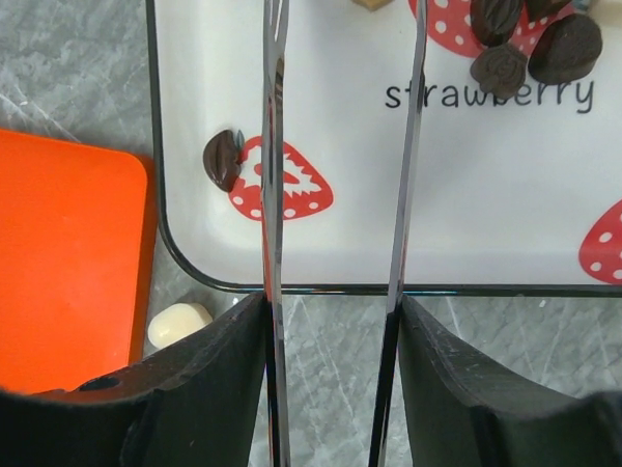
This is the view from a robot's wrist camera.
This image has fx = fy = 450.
### If the photo were a map with north at the top, would the chocolate located at (568, 47) be south of the orange lid located at (34, 220)?
No.

### If the gripper swept sideways toward the orange lid located at (34, 220), which of its sides, left or right, would the gripper reach last, as seen from the camera?
Left.

### To grab the chocolate located at (568, 47), should the operator jog the gripper to the left or right, as seen in the camera image?
Right.

### Suppose the image is rotated so its right edge becomes the top edge. Would the chocolate located at (568, 47) be below or above the orange lid located at (34, 220)?
Above.

